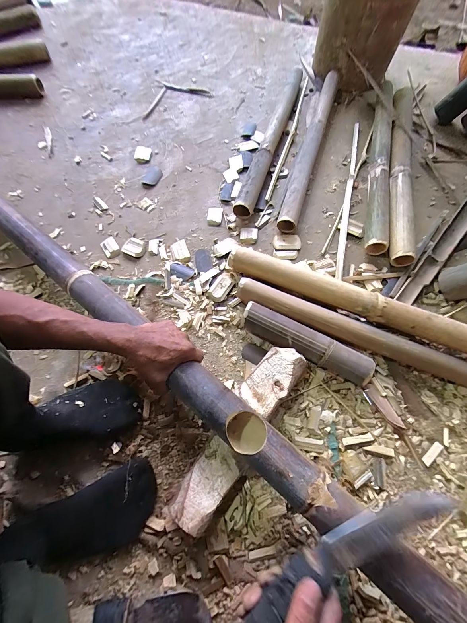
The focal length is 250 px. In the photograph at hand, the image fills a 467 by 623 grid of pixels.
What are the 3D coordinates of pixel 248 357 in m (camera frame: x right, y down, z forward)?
(0.032, 0.096, 0.532)

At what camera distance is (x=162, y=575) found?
1.336 ft

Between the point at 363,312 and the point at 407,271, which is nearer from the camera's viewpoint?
the point at 363,312

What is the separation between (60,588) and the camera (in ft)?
0.926

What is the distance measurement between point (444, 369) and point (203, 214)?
64.3cm

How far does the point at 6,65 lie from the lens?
832 millimetres

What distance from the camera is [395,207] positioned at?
609 mm

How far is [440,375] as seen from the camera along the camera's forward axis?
49.5 centimetres

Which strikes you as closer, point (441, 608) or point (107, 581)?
point (441, 608)

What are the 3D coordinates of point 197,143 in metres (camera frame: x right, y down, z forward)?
(-0.113, -0.521, 0.783)

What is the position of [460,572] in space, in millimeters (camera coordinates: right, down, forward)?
(357, 410, 396)

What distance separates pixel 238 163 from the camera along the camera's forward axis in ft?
2.414

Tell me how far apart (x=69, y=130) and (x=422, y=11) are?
79.46 inches

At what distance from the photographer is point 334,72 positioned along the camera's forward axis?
810 mm

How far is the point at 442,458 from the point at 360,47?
3.599 feet

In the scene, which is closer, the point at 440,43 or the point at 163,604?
the point at 163,604

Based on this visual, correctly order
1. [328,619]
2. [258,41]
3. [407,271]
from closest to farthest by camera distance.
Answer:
1. [328,619]
2. [407,271]
3. [258,41]

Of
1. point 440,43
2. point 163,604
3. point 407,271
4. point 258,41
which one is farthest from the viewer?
point 440,43

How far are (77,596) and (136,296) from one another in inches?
20.05

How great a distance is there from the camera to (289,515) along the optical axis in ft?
1.423

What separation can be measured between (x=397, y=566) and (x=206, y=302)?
1.640 ft

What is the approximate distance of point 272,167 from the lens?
0.714 metres

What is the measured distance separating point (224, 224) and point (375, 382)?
1.663 ft
